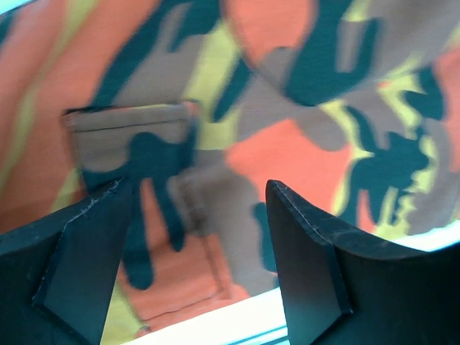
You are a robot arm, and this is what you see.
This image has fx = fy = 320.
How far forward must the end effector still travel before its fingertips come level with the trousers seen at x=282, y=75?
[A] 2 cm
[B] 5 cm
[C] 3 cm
B
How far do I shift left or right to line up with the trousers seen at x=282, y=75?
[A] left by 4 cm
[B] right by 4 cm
B
